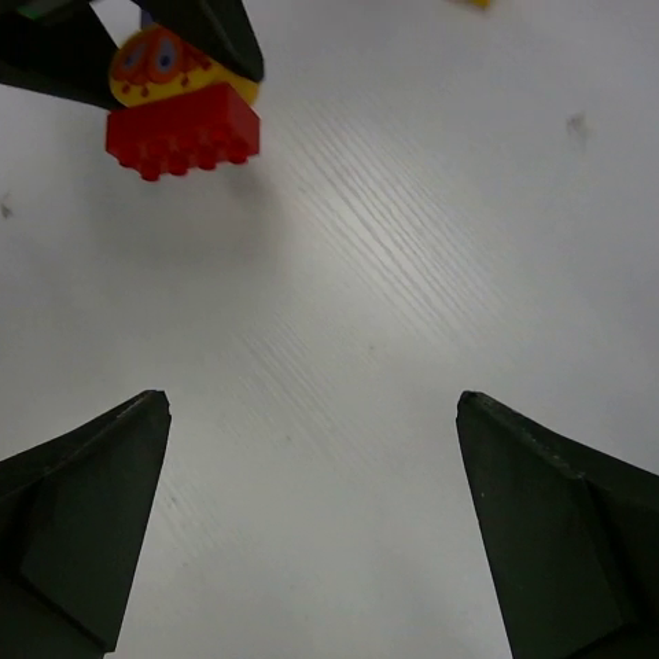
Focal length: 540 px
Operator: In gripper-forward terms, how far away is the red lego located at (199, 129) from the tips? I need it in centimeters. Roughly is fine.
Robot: approximately 13 cm
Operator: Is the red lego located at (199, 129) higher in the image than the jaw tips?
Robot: yes
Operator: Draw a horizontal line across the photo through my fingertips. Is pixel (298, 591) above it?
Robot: no
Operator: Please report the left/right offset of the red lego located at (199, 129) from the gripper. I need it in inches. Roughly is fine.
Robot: left: 2 in
